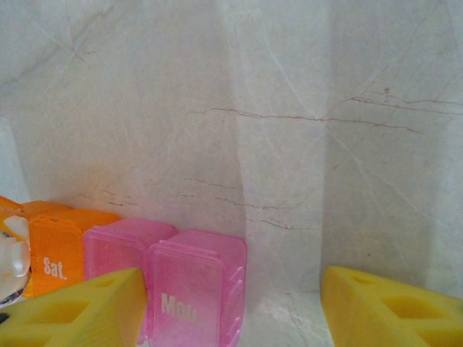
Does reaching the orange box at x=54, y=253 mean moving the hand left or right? Left.
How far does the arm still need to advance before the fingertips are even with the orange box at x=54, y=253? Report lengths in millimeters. 15 mm.
